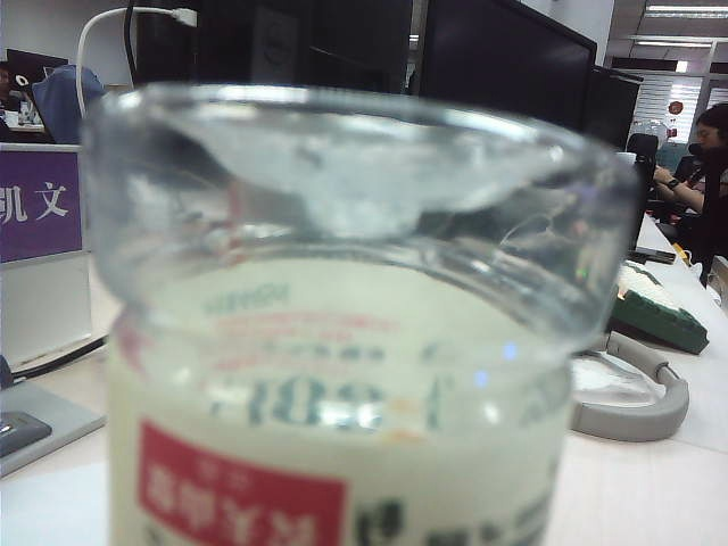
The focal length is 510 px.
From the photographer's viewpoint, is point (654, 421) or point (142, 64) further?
point (142, 64)

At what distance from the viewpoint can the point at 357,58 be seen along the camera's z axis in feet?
3.342

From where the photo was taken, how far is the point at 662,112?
5.043 metres

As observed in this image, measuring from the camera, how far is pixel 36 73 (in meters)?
3.380

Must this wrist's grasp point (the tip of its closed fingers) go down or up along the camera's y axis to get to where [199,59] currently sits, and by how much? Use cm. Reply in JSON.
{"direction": "up", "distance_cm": 33.2}

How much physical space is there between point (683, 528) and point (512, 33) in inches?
37.61

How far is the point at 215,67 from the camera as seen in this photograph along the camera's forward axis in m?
0.716

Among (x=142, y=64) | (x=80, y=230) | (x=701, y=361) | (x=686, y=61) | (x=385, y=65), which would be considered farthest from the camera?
(x=686, y=61)

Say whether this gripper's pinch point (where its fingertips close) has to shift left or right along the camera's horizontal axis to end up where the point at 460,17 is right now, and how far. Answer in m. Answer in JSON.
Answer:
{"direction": "right", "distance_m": 0.161}

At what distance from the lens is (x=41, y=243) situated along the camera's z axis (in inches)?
15.63

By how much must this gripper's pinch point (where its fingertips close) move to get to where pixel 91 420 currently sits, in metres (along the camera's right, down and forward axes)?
(-0.173, 0.056, 0.240)

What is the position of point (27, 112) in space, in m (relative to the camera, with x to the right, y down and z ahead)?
(-2.245, -1.053, 3.356)

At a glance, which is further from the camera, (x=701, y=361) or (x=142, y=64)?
(x=142, y=64)

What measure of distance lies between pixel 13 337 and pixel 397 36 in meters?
0.962

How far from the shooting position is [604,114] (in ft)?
6.607

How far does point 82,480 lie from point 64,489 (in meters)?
0.010

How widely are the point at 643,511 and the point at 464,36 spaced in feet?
2.771

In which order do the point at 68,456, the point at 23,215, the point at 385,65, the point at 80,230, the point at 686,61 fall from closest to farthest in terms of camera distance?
the point at 68,456 < the point at 23,215 < the point at 80,230 < the point at 385,65 < the point at 686,61

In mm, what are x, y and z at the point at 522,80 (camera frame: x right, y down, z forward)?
(310, -404, 1080)

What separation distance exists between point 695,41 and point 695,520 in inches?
230.24

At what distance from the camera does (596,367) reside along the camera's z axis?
492 millimetres

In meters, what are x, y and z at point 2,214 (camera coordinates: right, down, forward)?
(-0.261, -0.042, 0.364)

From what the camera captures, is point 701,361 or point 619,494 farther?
point 701,361

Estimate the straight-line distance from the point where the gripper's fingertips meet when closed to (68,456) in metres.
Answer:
0.279

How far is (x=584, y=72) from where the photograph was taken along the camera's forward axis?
1246 mm

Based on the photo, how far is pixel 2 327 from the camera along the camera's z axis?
0.386 metres

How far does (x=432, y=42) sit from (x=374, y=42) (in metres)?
0.211
